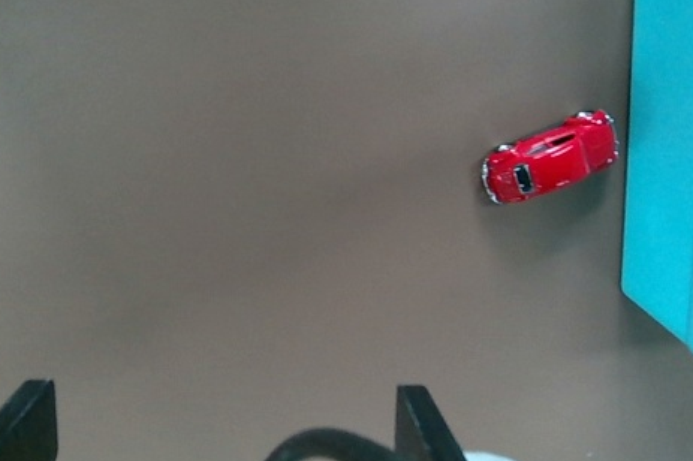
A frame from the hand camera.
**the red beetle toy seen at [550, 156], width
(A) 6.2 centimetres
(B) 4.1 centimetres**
(B) 4.1 centimetres

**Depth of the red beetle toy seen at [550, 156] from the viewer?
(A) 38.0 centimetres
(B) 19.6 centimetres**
(A) 38.0 centimetres

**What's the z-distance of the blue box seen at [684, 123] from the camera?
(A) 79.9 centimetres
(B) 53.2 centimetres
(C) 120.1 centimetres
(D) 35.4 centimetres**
(D) 35.4 centimetres

